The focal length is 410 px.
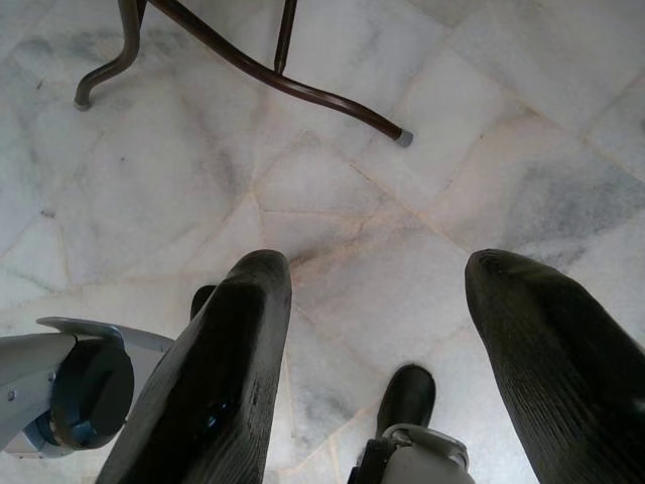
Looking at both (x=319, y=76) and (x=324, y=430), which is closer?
(x=324, y=430)

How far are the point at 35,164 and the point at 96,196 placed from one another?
16.6cm

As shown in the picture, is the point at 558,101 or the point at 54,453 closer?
the point at 54,453

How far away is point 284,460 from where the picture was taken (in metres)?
0.634

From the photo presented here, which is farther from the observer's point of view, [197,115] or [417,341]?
[197,115]

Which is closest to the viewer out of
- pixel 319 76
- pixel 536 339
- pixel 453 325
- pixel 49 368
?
pixel 536 339

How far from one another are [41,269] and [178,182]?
31.5 cm

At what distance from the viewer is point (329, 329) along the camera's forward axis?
2.158ft

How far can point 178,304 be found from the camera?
0.708 m

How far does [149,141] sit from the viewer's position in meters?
0.779

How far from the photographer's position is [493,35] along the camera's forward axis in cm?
70.5

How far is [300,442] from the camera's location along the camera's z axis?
635mm

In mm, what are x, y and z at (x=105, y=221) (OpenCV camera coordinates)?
(-410, -33, 764)

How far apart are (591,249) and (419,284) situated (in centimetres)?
26.5

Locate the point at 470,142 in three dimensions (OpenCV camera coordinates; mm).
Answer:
(244, -160, 678)

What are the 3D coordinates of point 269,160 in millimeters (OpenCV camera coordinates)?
(-96, -139, 726)

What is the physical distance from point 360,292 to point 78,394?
0.435m

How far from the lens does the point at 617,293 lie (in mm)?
606

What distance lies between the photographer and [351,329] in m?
0.652

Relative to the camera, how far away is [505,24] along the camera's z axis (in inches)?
27.79

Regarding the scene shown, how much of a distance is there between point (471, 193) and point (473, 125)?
118 mm

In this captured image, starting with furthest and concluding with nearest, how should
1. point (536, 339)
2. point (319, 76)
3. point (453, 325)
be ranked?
point (319, 76), point (453, 325), point (536, 339)

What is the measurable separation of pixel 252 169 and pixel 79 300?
39.9 centimetres
